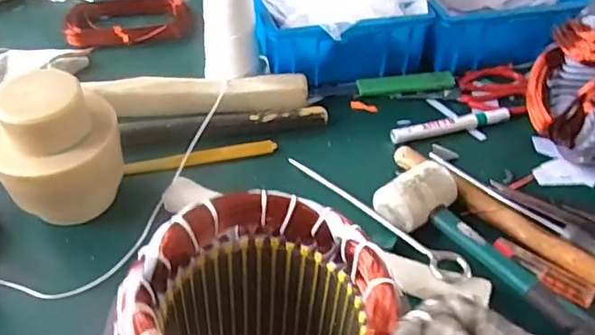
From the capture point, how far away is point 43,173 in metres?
0.44

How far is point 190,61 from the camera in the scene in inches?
30.58

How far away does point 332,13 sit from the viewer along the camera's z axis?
684 mm

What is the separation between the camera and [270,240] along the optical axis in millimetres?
320

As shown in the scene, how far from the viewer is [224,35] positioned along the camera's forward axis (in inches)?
24.76

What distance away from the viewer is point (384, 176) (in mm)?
573

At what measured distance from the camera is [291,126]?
61.2cm

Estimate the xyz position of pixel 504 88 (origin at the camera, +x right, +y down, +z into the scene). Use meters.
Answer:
(0.258, -0.098, 0.696)

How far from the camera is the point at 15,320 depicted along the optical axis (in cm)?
43.4

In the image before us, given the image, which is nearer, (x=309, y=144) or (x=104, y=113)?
(x=104, y=113)

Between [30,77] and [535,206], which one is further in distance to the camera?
[535,206]

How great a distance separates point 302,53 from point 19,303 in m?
0.39

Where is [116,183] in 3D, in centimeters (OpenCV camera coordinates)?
(-17.4, 1.6, 51.9)

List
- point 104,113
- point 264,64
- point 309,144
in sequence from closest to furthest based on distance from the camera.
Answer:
point 104,113
point 309,144
point 264,64

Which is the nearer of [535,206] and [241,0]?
[535,206]

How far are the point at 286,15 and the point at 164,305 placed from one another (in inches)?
19.25

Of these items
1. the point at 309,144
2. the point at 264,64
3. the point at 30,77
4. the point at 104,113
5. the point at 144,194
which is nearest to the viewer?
the point at 30,77

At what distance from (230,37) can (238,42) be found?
0.040 feet

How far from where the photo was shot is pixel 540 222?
0.50m

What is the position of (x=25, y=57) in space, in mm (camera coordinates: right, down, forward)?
(-352, -143, 703)

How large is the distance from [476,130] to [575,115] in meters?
0.12

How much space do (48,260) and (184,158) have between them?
0.16 meters

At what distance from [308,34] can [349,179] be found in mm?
173
